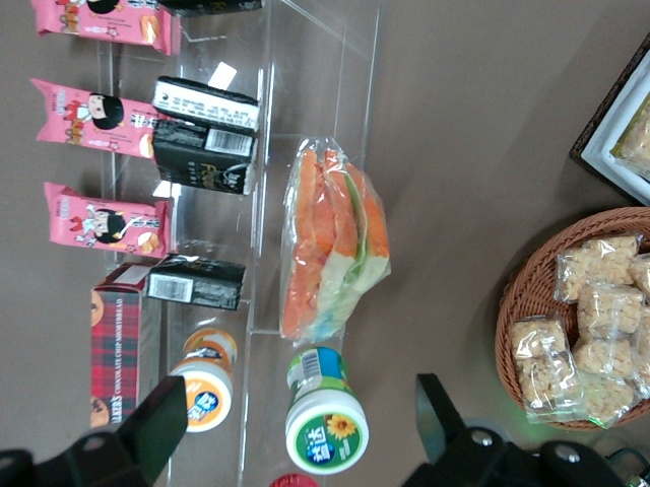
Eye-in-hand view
(1) up or down in the cam view to aim at the sandwich at (330, 245)
Solution: Up.
(2) vertical offset of the green-lidded cup at (325, 427) from the tool axis in the end effector's frame?
Solution: 0.077 m down.
(3) What lateral offset separates the green-lidded cup at (325, 427) from the gripper's fingertips?
Solution: 0.007 m to the right.
